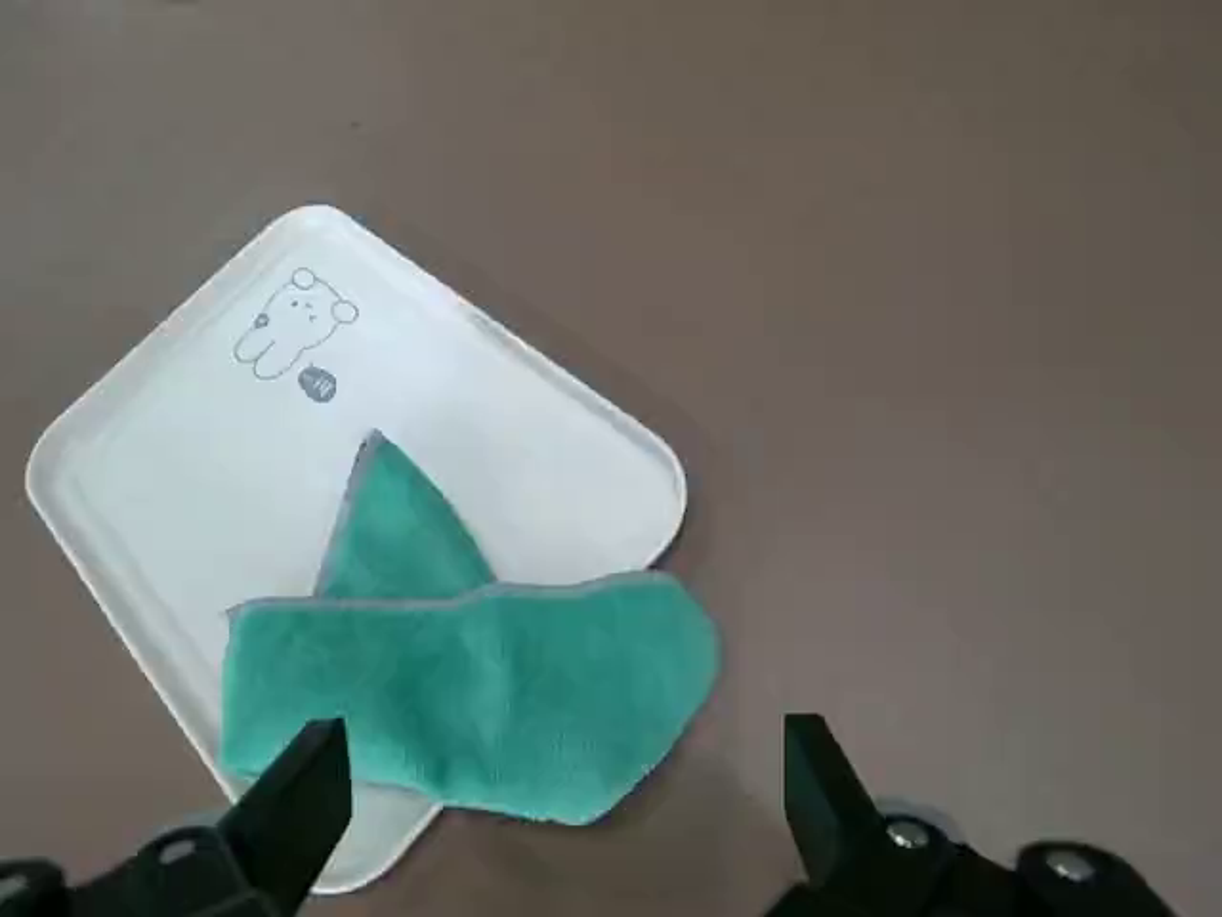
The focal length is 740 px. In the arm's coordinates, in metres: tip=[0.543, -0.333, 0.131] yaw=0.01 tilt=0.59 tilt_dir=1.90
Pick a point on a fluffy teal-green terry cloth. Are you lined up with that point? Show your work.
Fluffy teal-green terry cloth: at (527, 702)
Spot straight below the gripper: (656, 755)
Gap right in the picture ≈ -0.044 m
Gap up in the picture ≈ 0.017 m
Picture right, in the arm's axes = (cos(yaw), sin(yaw)) = (cos(0.01), sin(0.01)) = (1.000, 0.010)
Picture up, in the arm's axes = (-sin(yaw), cos(yaw)) = (-0.010, 1.000)
Move = gap right · picture right + gap up · picture up = -0.044 · (1.000, 0.010) + 0.017 · (-0.010, 1.000) = (-0.044, 0.017) m
Goal = tip + move = (0.543, -0.333) + (-0.044, 0.017) = (0.499, -0.316) m
Distance to move = √((-0.044)² + 0.017²) = 0.047 m
Lined up (within 0.02 m)? 0.047 ≥ 0.02, so no
